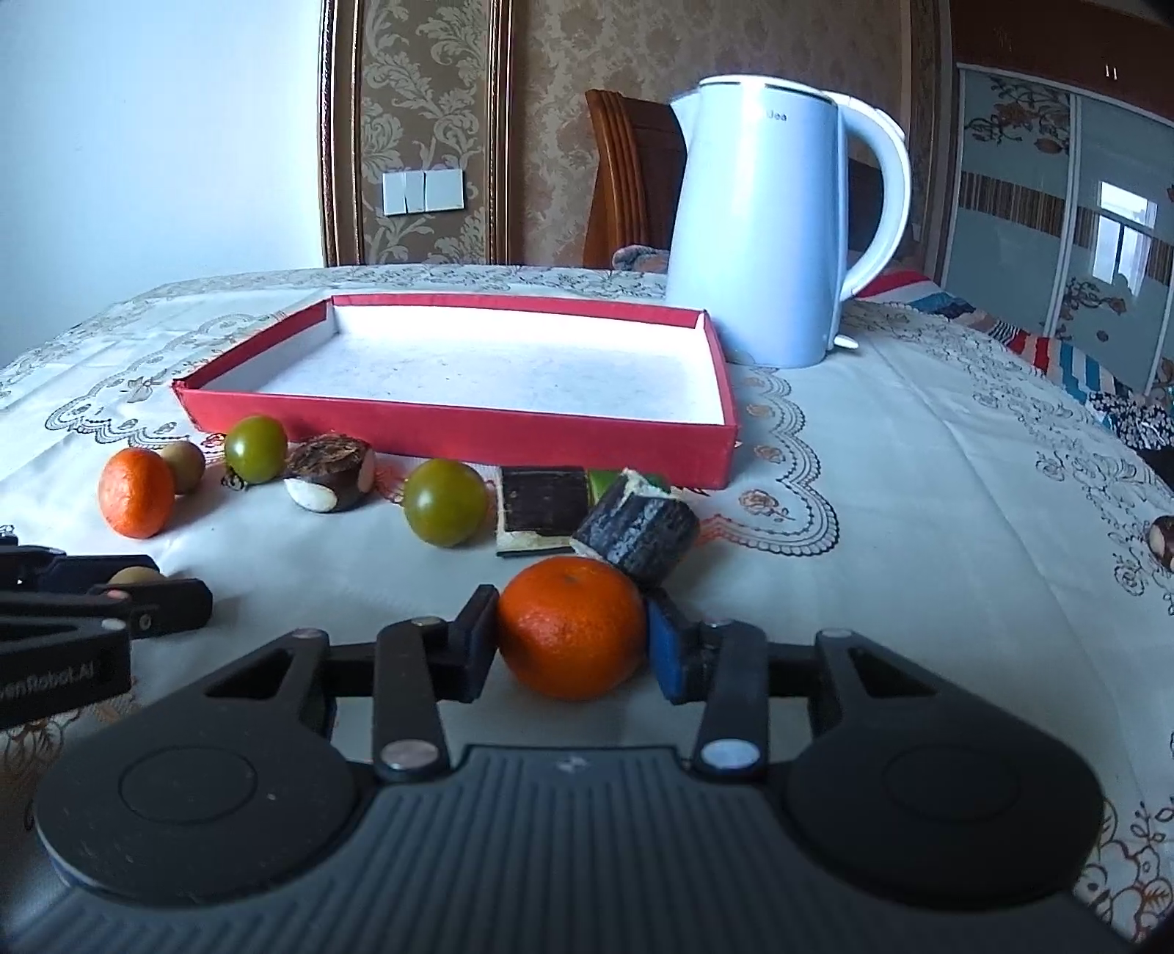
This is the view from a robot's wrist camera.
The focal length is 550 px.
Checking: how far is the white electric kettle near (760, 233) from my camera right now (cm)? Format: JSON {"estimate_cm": 36.9}
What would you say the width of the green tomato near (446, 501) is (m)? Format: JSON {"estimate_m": 0.033}
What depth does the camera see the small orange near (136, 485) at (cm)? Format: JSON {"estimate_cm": 18.7}
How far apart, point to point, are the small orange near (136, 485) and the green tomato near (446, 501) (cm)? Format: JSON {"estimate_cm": 14.7}
